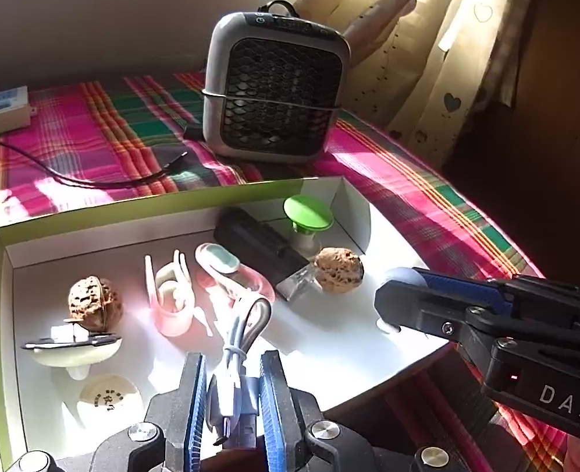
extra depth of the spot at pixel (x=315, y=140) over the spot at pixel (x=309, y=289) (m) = 0.09
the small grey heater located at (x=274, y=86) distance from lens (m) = 0.27
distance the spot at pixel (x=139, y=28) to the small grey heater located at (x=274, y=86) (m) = 0.34
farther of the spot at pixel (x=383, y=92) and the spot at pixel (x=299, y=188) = spot at pixel (x=383, y=92)
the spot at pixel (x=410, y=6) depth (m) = 0.62
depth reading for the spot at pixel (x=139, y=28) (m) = 0.45
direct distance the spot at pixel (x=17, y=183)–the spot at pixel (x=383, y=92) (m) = 0.72
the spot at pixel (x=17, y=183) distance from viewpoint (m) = 0.22
